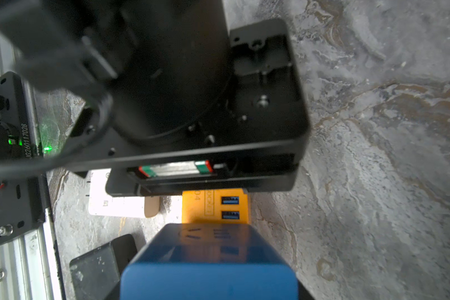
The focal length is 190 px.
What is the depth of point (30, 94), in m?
0.243
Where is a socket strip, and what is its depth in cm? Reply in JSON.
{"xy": [198, 210], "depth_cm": 12.8}
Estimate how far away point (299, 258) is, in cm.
14.7
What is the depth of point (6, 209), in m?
0.215
